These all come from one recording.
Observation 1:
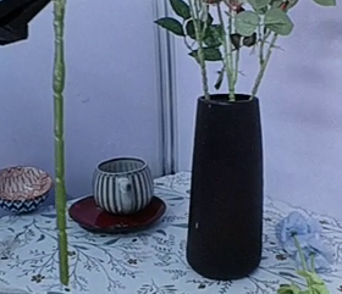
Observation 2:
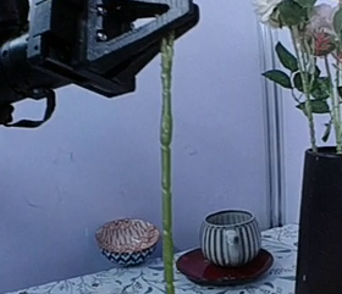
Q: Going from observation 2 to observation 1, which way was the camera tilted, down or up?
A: down
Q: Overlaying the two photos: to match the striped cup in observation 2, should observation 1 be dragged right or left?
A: right
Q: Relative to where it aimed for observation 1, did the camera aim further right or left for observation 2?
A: left
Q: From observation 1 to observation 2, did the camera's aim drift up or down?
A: up
